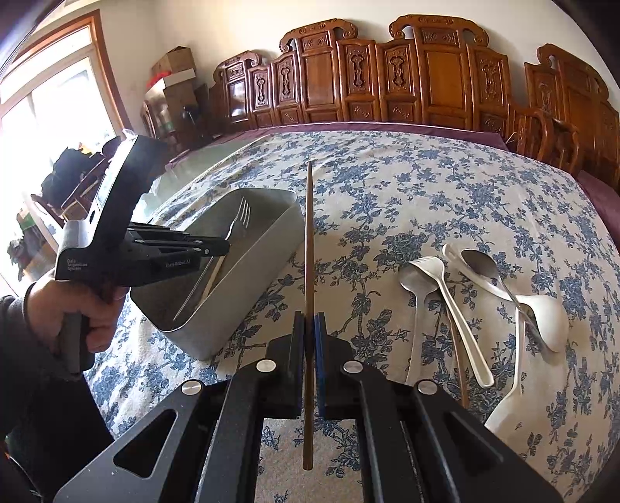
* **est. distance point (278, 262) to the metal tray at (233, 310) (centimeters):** 7.3
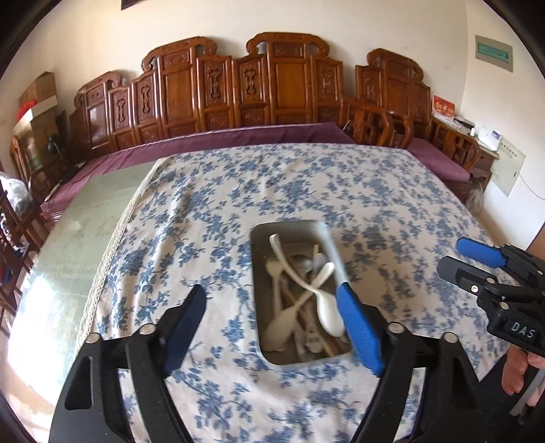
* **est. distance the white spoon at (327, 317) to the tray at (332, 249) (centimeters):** 10.5
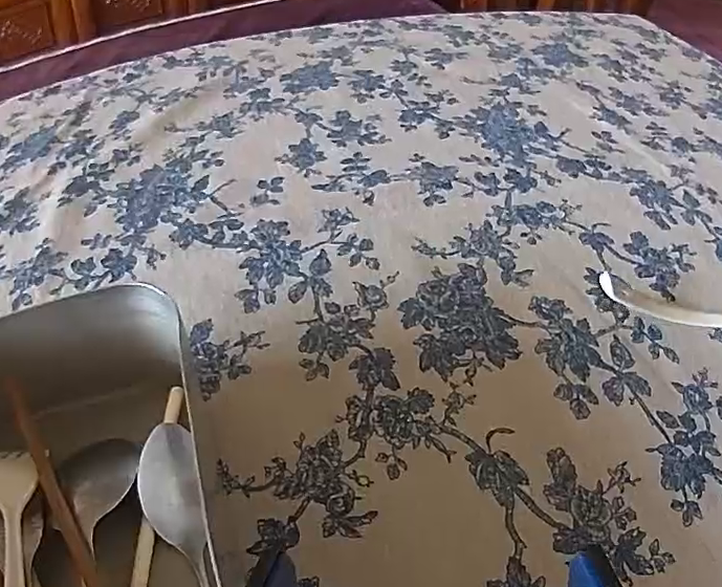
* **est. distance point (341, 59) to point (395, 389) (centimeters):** 37.9
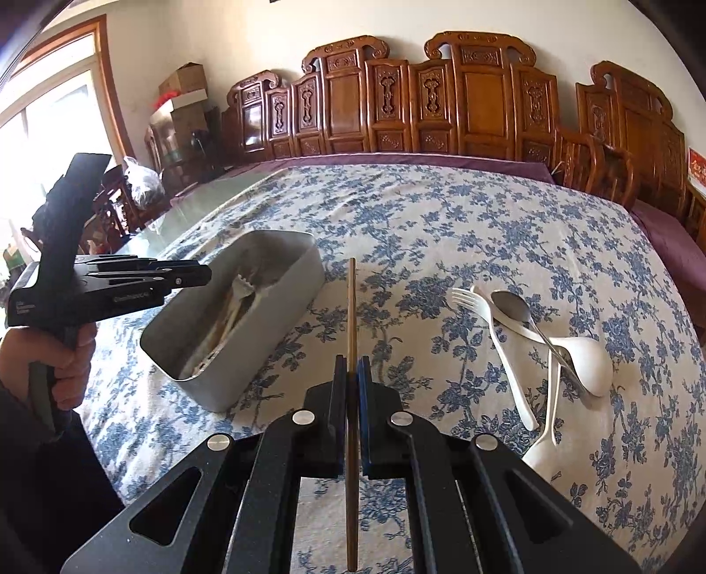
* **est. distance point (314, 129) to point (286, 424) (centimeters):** 159.1
